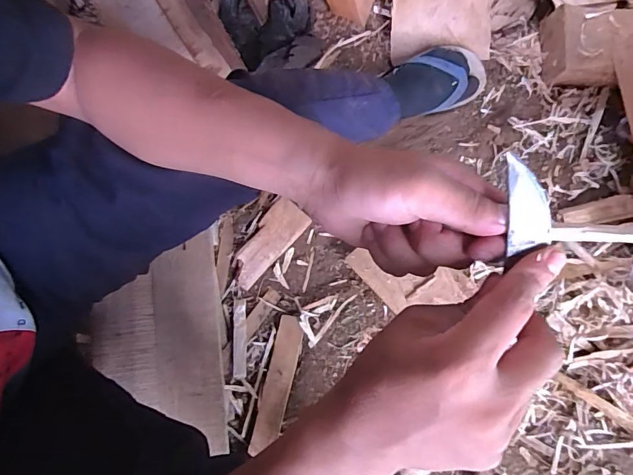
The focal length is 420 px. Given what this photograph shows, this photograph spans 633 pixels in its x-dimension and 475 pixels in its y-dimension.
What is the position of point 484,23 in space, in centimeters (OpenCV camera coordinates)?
(28.6, -36.6, 72.1)

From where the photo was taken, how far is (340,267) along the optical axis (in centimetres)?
72.7

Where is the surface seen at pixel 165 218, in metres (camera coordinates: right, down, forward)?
(-0.134, -0.017, 0.373)

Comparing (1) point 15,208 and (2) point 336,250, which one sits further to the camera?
(2) point 336,250

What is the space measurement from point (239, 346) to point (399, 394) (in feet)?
1.610

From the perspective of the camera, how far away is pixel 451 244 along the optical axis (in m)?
0.229

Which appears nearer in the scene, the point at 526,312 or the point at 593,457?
the point at 526,312

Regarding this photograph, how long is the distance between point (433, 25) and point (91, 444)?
2.545ft

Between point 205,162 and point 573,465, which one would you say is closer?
point 205,162

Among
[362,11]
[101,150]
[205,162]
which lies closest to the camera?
[205,162]

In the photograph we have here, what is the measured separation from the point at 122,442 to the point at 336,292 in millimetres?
394

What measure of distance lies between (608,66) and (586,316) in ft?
1.334

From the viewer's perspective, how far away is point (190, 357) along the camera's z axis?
1.889 feet

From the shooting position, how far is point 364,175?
0.737 ft

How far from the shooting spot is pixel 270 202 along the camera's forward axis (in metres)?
0.722

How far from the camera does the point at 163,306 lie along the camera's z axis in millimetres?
589

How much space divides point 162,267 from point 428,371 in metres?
0.481

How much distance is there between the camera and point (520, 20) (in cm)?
75.8

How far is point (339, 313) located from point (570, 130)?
50.1 cm

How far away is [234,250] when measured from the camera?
70.9 centimetres

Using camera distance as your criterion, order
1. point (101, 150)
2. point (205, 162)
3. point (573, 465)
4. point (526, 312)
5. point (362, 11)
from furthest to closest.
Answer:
point (362, 11) > point (573, 465) > point (101, 150) > point (205, 162) > point (526, 312)

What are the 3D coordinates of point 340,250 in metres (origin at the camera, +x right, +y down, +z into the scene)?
(0.041, 0.023, 0.734)

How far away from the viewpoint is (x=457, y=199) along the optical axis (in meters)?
0.216
